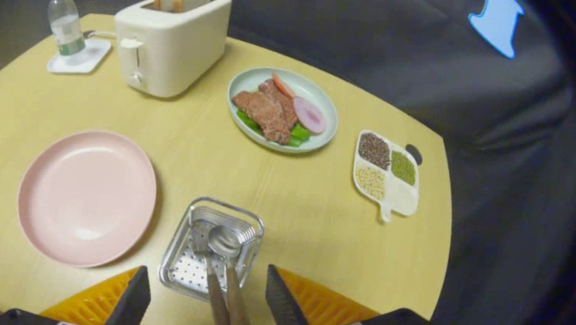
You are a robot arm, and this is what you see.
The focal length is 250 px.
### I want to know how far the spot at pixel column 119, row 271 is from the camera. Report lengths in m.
Estimated at 0.236 m.

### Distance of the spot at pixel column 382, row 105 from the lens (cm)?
It's 59.0 cm away.

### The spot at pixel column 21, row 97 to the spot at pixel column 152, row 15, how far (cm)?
I'd say 36.0 cm.

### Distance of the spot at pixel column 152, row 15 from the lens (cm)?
Estimated at 26.7 cm.

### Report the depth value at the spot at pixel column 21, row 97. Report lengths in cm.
About 28.1 cm from the camera.

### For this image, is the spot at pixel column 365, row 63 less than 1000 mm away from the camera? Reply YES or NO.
YES

